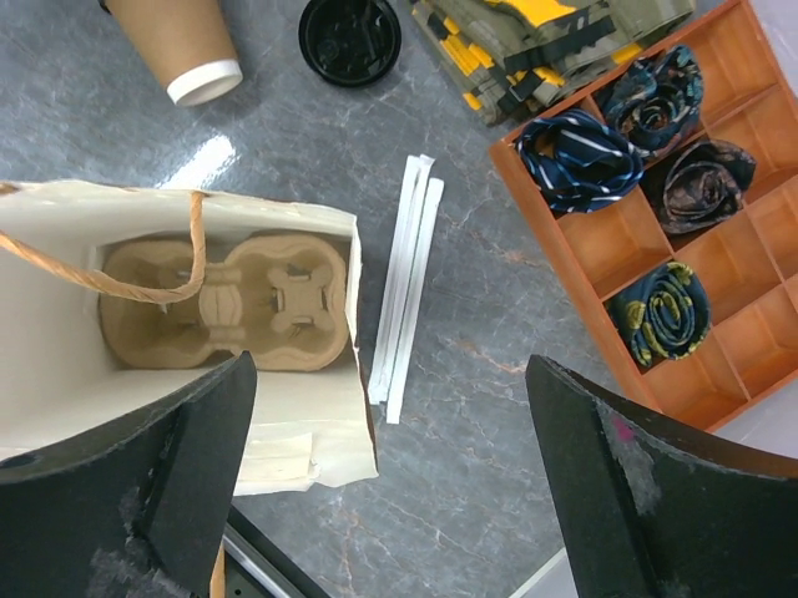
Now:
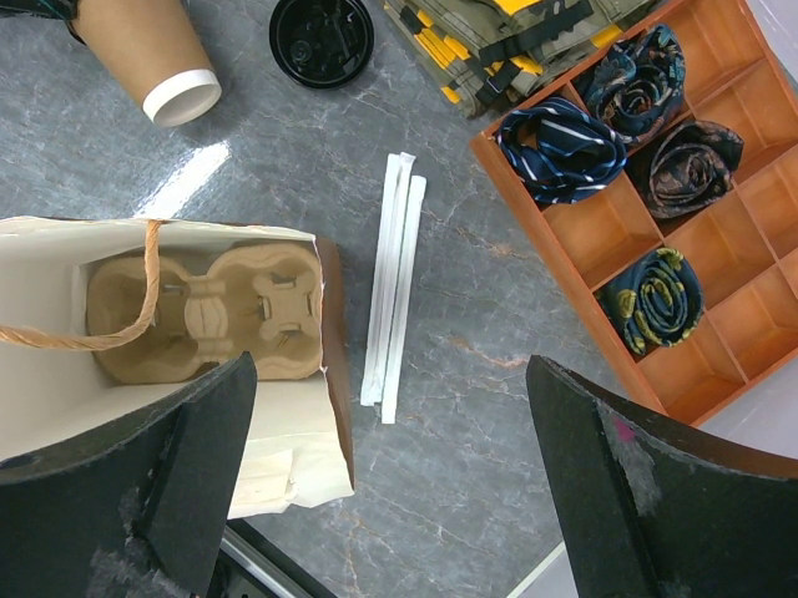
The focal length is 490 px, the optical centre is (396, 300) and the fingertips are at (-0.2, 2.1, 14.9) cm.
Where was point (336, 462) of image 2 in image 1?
[358, 447]
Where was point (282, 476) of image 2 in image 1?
[303, 457]
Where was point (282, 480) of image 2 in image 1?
[304, 461]
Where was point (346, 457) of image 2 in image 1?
[372, 441]
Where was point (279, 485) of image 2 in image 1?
[301, 465]
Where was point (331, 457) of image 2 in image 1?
[351, 443]
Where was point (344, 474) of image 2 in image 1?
[369, 457]
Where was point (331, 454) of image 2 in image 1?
[351, 439]
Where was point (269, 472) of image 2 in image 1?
[290, 453]
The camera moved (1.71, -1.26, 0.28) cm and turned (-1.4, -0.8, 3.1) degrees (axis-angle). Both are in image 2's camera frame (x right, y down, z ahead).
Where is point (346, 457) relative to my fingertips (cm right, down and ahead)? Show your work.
Match in image 1: (372, 441)
Lens distortion: small
Without the rotation = (372, 441) rotated by (1.4, 0.8, -3.1) degrees = (386, 429)
Disparity in x = 386 - 346 = 40 px
Pixels from centre = 386 - 396 = -10 px
Depth = (focal length * move right - pixels from centre * move ahead) / disparity = (490 * 1.71 - (-10) * 0.28) / 40 = (837.9 - (-2.8)) / 40 = 840.7 / 40 = 21.0 cm
Right of the camera = (x - centre x) * depth / focal length = (346 - 396) * 21.0 / 490 = -2.1 cm
Down from the camera = (y - centre y) * depth / focal length = (457 - 300) * 21.0 / 490 = 6.7 cm
Offset = (right, down, depth) - fingertips = (-2.1, 6.7, 21.0) - (-0.2, 2.1, 14.9) = (-1.9, 4.6, 6.1) cm
Between the fingers? no
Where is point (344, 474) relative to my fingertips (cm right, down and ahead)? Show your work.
Match in image 1: (369, 457)
Lens distortion: small
Without the rotation = (369, 457) rotated by (1.4, 0.8, -3.1) degrees = (384, 445)
Disparity in x = 384 - 344 = 40 px
Pixels from centre = 384 - 396 = -12 px
Depth = (focal length * move right - pixels from centre * move ahead) / disparity = (490 * 1.71 - (-12) * 0.28) / 40 = (837.9 - (-3.36)) / 40 = 841.26 / 40 = 21.0 cm
Right of the camera = (x - centre x) * depth / focal length = (344 - 396) * 21.0 / 490 = -2.2 cm
Down from the camera = (y - centre y) * depth / focal length = (474 - 300) * 21.0 / 490 = 7.5 cm
Offset = (right, down, depth) - fingertips = (-2.2, 7.5, 21.0) - (-0.2, 2.1, 14.9) = (-2.0, 5.4, 6.1) cm
Between the fingers? no
